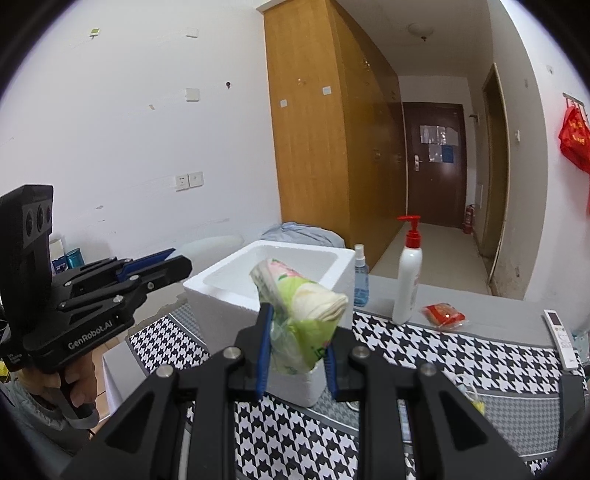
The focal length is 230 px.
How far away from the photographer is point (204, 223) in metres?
1.255

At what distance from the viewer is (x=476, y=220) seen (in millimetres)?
2452

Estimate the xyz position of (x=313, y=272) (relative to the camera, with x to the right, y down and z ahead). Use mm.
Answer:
(28, 33, 349)

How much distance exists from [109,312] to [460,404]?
0.164m

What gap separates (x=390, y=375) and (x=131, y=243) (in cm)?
120.6

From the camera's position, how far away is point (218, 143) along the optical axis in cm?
121.7

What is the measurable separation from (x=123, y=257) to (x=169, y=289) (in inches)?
13.36

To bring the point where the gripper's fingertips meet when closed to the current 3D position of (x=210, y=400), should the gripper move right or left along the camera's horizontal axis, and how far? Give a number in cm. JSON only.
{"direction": "left", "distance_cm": 2.6}

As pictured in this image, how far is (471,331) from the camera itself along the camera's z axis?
311mm

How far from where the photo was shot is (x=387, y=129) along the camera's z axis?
211.6 cm

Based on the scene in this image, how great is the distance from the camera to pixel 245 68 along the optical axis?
119.3cm

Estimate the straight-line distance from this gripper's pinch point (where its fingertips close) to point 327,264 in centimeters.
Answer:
20.8

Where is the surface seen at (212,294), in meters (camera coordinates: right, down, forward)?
(-0.092, 0.049, 0.238)

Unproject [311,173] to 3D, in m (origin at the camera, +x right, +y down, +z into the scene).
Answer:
(0.109, -0.546, 1.529)

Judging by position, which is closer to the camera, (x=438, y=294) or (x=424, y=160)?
(x=438, y=294)

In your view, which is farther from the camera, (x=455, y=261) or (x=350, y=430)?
(x=455, y=261)

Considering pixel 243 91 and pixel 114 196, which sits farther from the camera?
pixel 243 91

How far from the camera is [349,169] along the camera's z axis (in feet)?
4.521

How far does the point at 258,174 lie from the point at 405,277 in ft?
4.608

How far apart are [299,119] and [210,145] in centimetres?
65.2

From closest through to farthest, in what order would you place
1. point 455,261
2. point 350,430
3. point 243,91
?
1. point 350,430
2. point 243,91
3. point 455,261

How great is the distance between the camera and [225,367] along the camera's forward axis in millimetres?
67

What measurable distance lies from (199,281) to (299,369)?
211mm

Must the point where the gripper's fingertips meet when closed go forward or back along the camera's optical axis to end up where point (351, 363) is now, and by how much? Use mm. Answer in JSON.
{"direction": "back", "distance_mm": 57}

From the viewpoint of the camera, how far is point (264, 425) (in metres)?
0.227

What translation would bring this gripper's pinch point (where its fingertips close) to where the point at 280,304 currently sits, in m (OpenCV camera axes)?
(-0.008, -0.011, -0.022)

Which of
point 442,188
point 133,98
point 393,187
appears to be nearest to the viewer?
point 133,98
